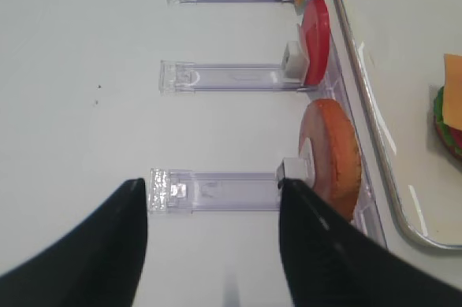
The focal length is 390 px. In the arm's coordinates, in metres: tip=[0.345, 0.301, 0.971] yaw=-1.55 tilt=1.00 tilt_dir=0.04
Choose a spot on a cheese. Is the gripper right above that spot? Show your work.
Cheese: at (450, 108)
Going straight down, the gripper lands at: (220, 304)
Error right in the image ≈ 0.198 m
Error up in the image ≈ 0.140 m
Image right, in the arm's axes = (cos(yaw), sin(yaw)) = (cos(-1.55), sin(-1.55)) = (0.021, -1.000)
Image up, in the arm's axes = (-sin(yaw), cos(yaw)) = (1.000, 0.021)
Move = error right · image right + error up · image up = 0.198 · (0.021, -1.000) + 0.140 · (1.000, 0.021) = (0.144, -0.195) m
New position = tip + move = (0.345, 0.301) + (0.144, -0.195) = (0.489, 0.106) m
Distance to move = √(0.144² + (-0.195)²) = 0.242 m
Lined up (within 0.02 m)? 0.242 ≥ 0.02, so no
